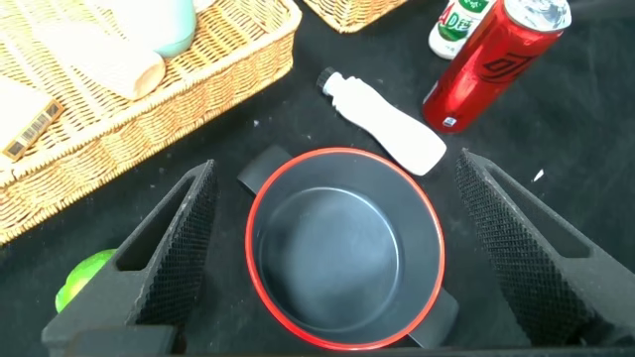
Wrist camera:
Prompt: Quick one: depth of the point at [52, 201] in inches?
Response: Roughly 10 inches

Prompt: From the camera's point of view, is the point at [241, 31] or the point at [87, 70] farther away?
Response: The point at [241, 31]

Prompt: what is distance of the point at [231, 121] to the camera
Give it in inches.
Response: Roughly 13 inches

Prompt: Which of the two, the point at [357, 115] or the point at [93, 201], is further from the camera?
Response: The point at [357, 115]

